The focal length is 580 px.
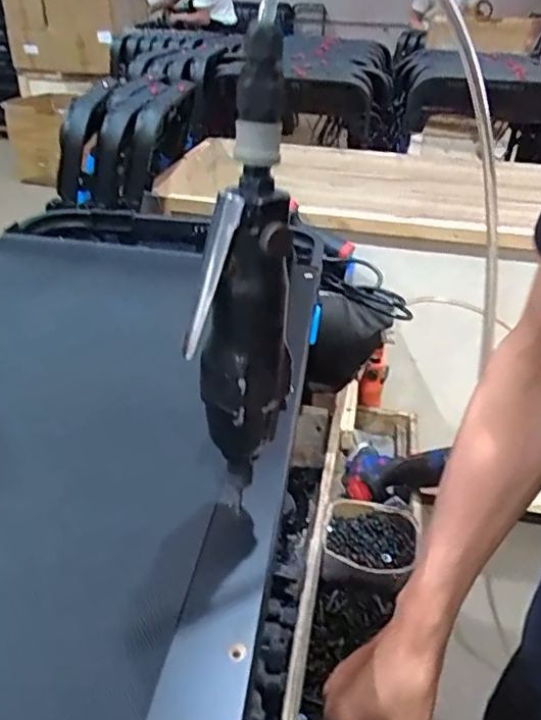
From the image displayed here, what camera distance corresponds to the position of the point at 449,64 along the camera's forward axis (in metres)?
1.992

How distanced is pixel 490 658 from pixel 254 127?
861mm

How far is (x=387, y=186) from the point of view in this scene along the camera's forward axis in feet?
5.962

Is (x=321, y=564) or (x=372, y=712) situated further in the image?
(x=321, y=564)

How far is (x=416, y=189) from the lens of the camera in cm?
183.6

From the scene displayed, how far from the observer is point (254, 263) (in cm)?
31.3

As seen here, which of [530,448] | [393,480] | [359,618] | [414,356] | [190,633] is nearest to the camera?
[190,633]

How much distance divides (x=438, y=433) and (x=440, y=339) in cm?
25.3

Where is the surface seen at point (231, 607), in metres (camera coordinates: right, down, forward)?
(-0.024, 0.151, 0.356)

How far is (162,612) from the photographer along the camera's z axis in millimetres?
359

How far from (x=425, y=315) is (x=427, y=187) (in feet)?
2.439

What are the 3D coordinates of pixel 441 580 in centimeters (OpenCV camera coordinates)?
(13.0, 16.8, 44.7)

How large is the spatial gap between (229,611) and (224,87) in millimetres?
1994

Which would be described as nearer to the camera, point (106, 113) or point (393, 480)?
point (393, 480)

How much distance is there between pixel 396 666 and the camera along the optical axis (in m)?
0.444

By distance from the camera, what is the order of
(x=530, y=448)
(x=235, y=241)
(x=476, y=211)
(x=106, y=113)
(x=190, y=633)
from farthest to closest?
(x=476, y=211)
(x=106, y=113)
(x=530, y=448)
(x=190, y=633)
(x=235, y=241)

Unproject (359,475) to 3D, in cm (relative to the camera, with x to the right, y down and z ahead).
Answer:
(13.8, 17.9, 90.6)

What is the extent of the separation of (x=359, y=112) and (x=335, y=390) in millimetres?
1144

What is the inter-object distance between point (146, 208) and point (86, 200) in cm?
13.1

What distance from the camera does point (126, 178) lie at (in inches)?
44.85

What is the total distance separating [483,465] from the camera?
44.2 cm

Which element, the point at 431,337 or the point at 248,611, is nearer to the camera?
the point at 248,611

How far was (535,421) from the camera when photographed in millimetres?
433
